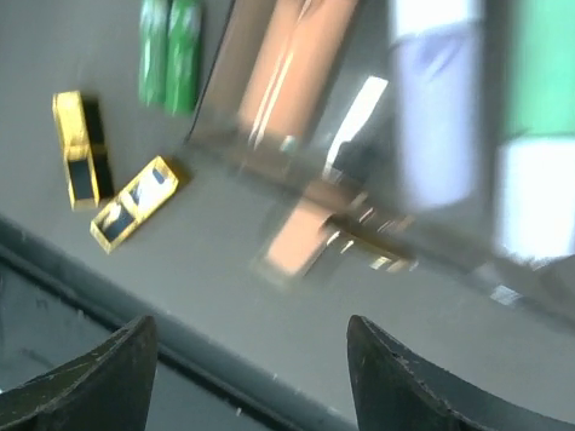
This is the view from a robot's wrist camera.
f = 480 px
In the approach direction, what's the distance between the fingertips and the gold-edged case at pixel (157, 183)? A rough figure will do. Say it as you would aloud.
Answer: Sixteen centimetres
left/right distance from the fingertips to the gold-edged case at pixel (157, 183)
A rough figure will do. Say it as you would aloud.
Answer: Left seven centimetres
